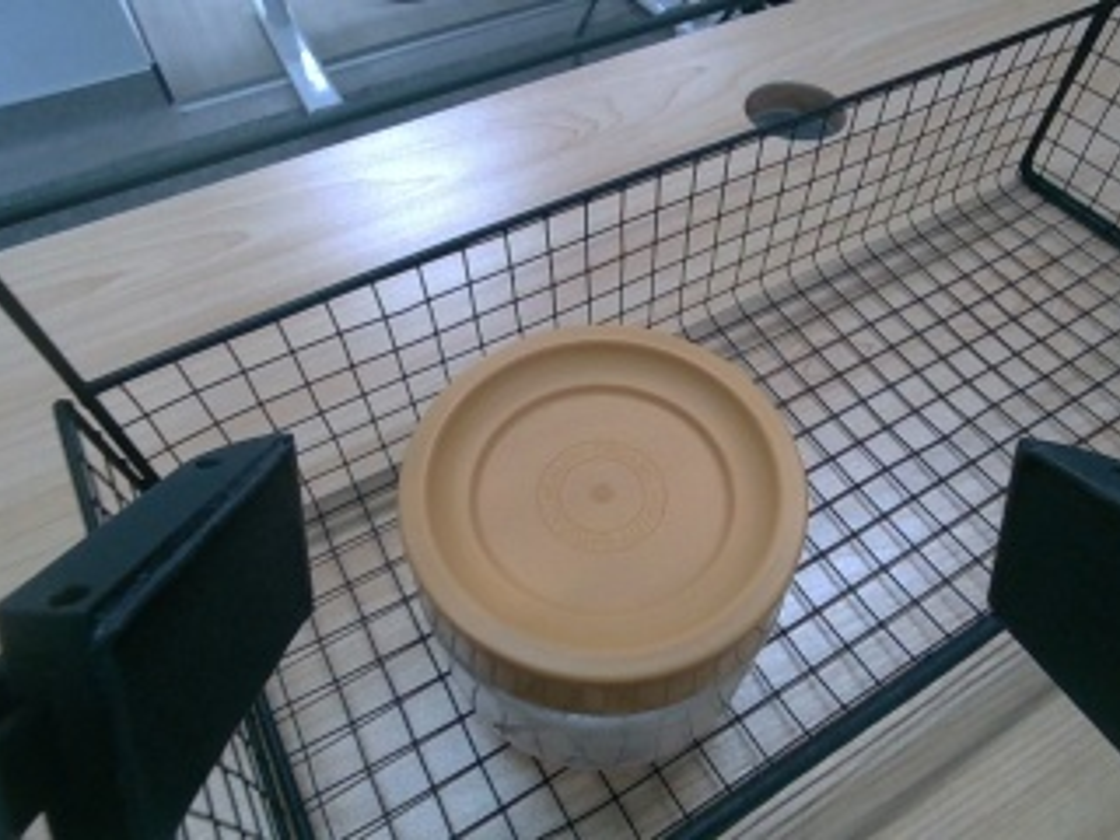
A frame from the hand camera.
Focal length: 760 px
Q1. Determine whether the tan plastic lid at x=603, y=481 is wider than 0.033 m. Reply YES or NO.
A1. YES.

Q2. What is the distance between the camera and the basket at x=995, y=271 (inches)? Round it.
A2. The distance from the camera to the basket at x=995, y=271 is 12 in.

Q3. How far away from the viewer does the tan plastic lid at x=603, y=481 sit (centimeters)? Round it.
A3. Relative to the camera, the tan plastic lid at x=603, y=481 sits at a depth of 15 cm.

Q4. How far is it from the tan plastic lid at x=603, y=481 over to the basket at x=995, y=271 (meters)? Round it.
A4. Straight-line distance, the tan plastic lid at x=603, y=481 to the basket at x=995, y=271: 0.23 m.

